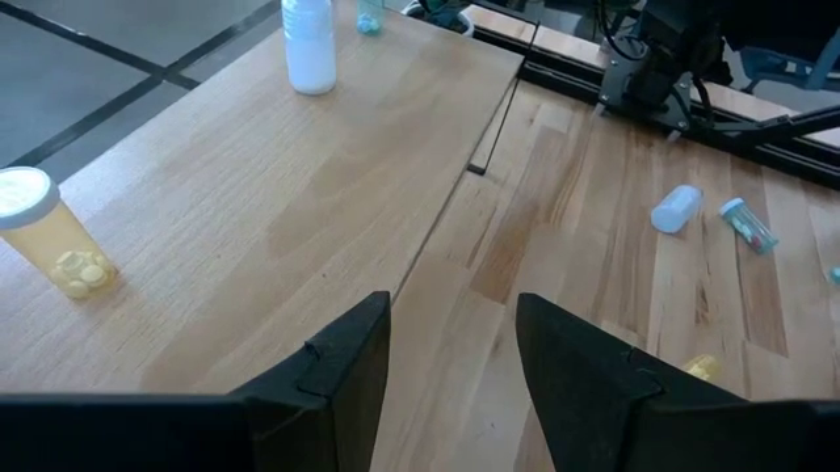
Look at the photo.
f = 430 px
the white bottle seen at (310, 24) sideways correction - 3 inches left
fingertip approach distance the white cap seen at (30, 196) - 2 inches
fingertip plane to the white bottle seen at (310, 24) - 8 inches
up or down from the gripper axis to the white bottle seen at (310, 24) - up
